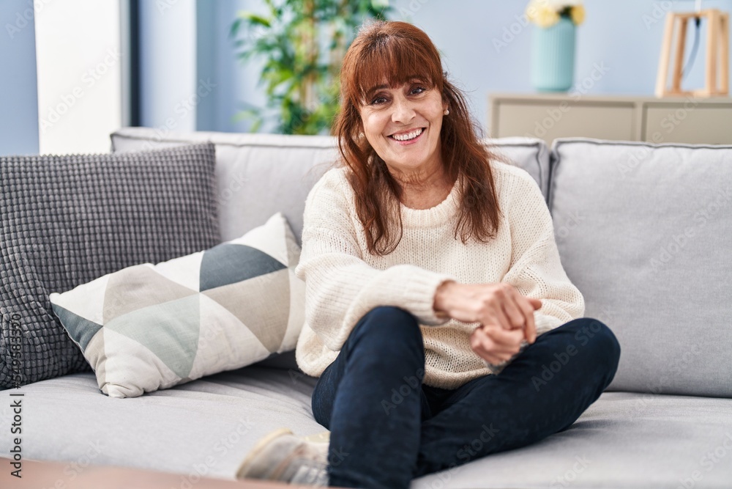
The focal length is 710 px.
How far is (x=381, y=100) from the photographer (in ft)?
4.64

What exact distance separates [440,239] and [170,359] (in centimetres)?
59

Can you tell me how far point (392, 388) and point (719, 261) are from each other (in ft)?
2.79

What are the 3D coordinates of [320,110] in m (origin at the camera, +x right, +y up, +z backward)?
(-0.21, 0.63, -3.33)

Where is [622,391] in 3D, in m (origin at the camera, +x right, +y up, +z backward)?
(0.56, -0.32, -1.54)

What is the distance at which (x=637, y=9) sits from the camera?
10.6ft

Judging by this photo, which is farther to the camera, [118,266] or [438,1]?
[438,1]

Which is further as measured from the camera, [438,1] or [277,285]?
[438,1]

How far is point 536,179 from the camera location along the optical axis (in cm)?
164

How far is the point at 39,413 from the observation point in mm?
1228

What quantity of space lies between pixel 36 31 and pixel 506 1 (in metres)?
2.13

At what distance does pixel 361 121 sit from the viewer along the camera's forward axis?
152 centimetres

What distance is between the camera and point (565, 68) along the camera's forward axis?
2973 mm

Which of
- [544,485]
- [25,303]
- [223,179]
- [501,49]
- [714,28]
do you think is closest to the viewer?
[544,485]

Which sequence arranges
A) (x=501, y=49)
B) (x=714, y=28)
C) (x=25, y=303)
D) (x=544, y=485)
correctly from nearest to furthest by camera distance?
(x=544, y=485) < (x=25, y=303) < (x=714, y=28) < (x=501, y=49)

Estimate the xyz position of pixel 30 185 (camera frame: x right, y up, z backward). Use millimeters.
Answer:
(-717, 125, -1508)

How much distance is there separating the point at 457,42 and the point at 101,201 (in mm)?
2367

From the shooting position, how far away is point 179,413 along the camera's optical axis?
127 cm

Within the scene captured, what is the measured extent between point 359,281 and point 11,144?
46.5 inches

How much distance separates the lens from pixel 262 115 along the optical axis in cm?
369

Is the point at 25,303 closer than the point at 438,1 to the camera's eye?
Yes

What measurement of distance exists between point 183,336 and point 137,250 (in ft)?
0.88

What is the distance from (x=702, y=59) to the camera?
10.3 ft
